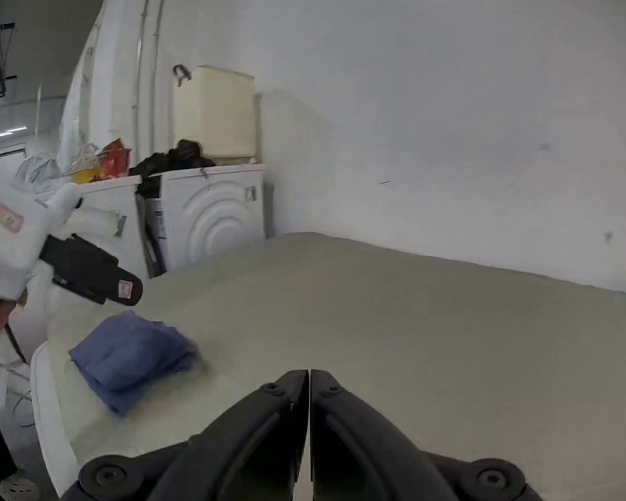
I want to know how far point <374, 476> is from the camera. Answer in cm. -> 4.6 cm
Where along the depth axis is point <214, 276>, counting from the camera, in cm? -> 78.2 cm
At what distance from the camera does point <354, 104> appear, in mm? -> 1053 mm
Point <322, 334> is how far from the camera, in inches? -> 19.6 in
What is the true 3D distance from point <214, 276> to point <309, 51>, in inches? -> 45.3 in
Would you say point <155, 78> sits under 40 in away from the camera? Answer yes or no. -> No
